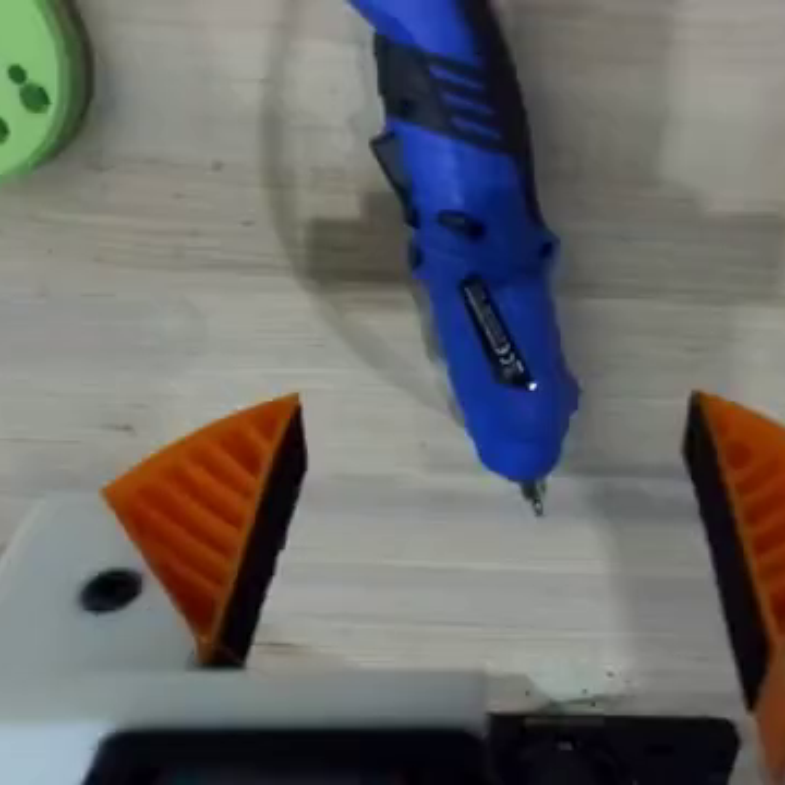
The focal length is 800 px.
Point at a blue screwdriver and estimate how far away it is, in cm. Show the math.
Location: (452, 149)
Edges: (413, 266), (550, 232)
Apparent span = sqrt((550 - 413)^2 + (266 - 232)^2) = 141 px
Real span ≈ 5.2 cm
Distance = focal length * real span / apparent span = 800 * 5.2 / 141 = 29.5 cm
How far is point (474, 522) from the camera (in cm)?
38.2
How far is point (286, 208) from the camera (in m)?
0.314
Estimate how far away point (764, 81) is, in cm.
30.2
